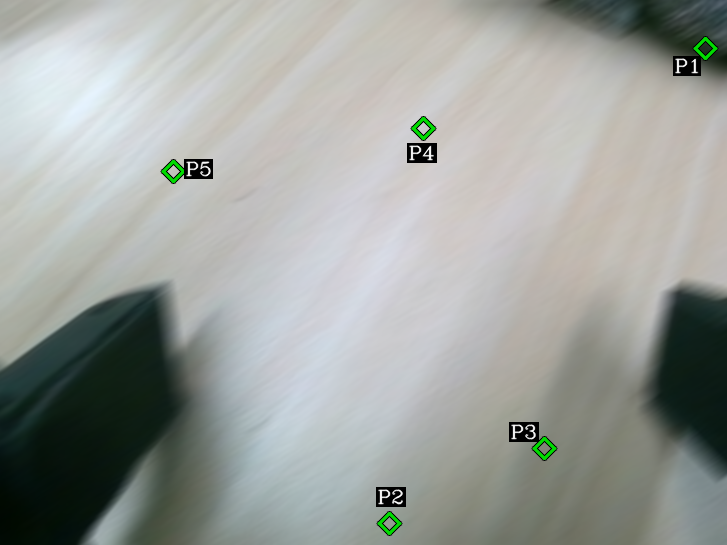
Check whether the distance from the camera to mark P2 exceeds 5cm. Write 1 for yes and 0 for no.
1
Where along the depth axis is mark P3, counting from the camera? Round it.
about 10cm
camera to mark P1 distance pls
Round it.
about 15cm
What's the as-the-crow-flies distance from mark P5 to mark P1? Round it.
about 16cm
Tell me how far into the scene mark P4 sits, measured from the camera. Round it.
about 13cm
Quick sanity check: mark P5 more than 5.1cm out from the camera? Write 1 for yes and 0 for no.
1
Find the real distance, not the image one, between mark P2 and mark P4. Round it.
about 9cm
